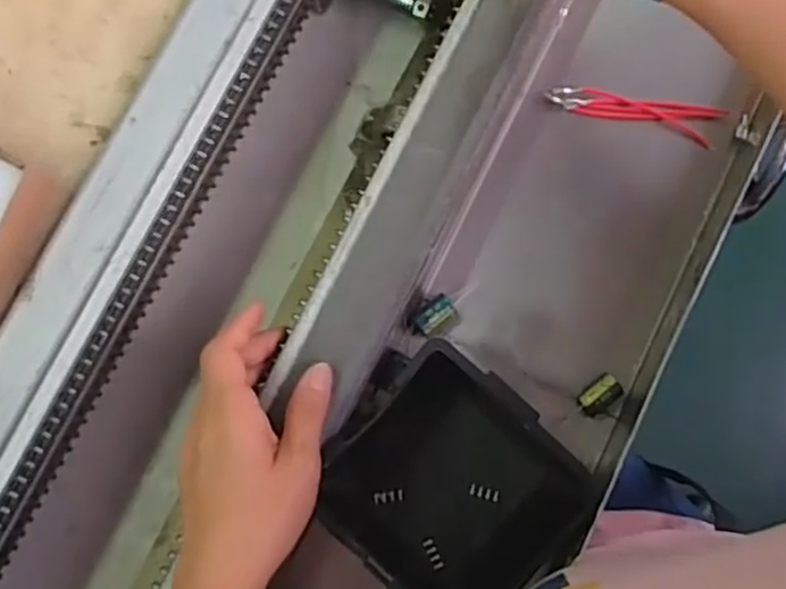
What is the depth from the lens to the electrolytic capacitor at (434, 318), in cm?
46.7
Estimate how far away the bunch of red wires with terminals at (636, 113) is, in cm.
49.0
